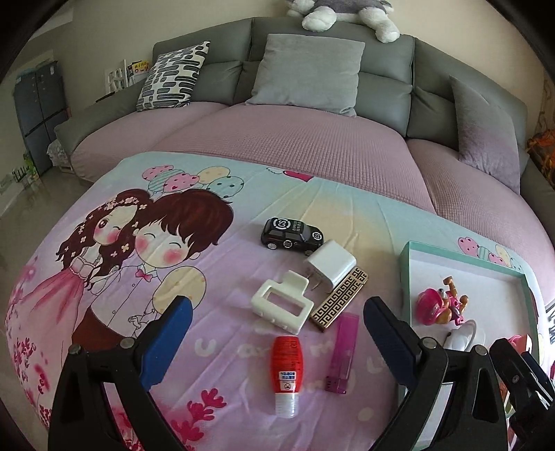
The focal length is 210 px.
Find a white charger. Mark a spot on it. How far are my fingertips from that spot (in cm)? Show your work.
Where the fingertips would meet: pixel (276, 294), depth ≈ 13.1 cm
White charger: pixel (330, 263), depth ≈ 21.1 cm
Forward = object depth − fingertip depth = 21.1 − 13.1 = 8.0 cm
Right of the fingertips ≈ 5.5 cm
Down from the fingertips ≈ -0.9 cm
Total distance = √(forward² + right² + down²) = √(8.0² + 5.5² + (-0.9)²) = 9.7 cm
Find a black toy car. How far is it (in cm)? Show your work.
Pixel: (290, 233)
Edges: (290, 249), (295, 220)
Size in pixels = √((295 − 290)² + (249 − 220)²) = 29 px
Actual size ≈ 3.4 cm
Depth = focal length × actual size / size in pixels = 210 × 3.4 / 29 = 24.6 cm
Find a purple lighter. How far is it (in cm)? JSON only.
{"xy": [340, 368], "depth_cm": 15.8}
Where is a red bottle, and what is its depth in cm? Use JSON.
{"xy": [286, 368], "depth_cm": 15.1}
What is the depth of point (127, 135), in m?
0.611
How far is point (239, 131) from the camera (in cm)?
50.5
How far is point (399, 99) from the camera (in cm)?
62.7
